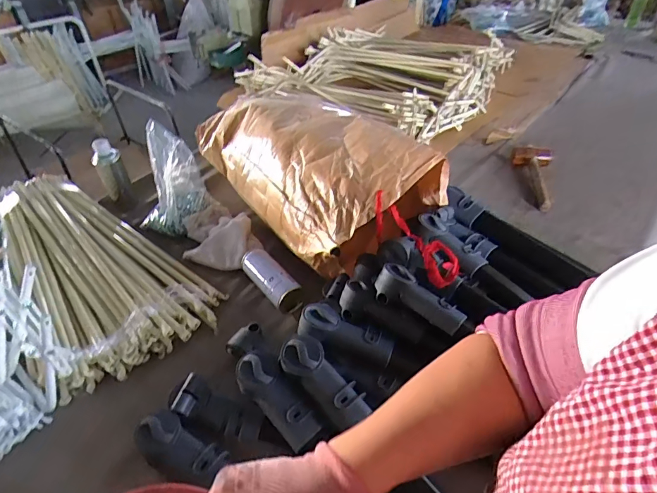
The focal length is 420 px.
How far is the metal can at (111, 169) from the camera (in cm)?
108.3
